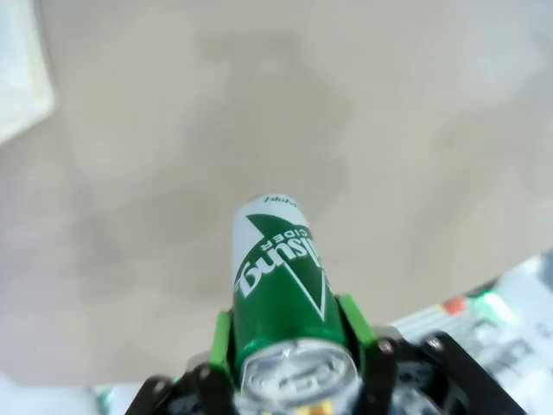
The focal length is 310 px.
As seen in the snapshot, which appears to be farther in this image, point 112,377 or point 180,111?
point 112,377

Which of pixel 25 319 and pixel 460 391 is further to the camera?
pixel 25 319

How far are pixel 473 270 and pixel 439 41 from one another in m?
0.329

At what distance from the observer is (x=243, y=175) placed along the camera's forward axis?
26.8cm

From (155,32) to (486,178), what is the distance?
0.398m

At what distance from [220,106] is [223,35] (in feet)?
0.193

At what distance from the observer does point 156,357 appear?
1.101 feet

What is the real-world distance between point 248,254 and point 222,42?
16.9 centimetres

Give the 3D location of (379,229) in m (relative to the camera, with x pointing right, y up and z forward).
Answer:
(0.117, -0.016, 0.324)

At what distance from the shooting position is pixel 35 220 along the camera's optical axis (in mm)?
239

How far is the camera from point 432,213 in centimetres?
33.2

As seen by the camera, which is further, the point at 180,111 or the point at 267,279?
the point at 180,111

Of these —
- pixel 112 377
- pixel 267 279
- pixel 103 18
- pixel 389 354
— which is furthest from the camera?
pixel 112 377

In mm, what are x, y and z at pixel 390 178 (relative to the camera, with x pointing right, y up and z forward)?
(121, 36, 300)

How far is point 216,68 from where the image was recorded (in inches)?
8.88

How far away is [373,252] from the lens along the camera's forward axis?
1.099 ft

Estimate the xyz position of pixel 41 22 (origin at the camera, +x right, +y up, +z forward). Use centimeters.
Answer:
(-18.7, 15.7, 16.9)

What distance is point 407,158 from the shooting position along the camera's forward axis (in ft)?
0.968

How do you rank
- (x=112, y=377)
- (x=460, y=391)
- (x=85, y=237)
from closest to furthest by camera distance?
(x=460, y=391)
(x=85, y=237)
(x=112, y=377)

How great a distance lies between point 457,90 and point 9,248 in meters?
0.498

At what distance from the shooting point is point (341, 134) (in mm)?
270

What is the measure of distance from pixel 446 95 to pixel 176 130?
0.266 metres

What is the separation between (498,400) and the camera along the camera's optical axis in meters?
0.065
